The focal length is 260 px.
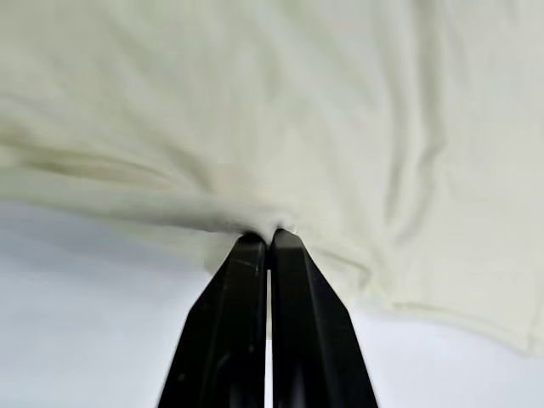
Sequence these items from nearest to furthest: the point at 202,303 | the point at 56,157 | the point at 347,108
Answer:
the point at 202,303 < the point at 56,157 < the point at 347,108

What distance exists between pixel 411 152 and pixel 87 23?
0.592 feet

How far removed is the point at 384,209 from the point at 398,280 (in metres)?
0.047

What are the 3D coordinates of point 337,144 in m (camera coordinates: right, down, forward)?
(0.038, -0.042, 0.145)

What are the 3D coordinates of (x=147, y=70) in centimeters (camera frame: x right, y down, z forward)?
(-5.3, -6.3, 11.0)

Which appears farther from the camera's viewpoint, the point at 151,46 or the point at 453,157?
the point at 453,157

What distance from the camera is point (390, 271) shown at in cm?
16.4

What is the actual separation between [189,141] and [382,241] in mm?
125

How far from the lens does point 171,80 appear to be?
11.4 centimetres

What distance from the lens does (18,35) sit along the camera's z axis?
0.095 meters

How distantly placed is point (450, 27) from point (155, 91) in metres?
0.196

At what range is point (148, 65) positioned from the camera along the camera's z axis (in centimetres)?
11.0

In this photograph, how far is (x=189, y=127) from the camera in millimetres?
116

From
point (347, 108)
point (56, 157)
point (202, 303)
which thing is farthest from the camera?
point (347, 108)

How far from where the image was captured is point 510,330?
21.9 centimetres

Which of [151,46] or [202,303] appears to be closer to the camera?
[202,303]

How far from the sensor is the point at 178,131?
114mm

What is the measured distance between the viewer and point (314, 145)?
140 mm

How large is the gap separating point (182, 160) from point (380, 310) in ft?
0.479

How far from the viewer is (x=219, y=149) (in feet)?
0.396

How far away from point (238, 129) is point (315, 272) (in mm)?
84

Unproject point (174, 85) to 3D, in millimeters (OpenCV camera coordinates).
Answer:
(-43, -59, 114)

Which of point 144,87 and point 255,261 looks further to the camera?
point 144,87
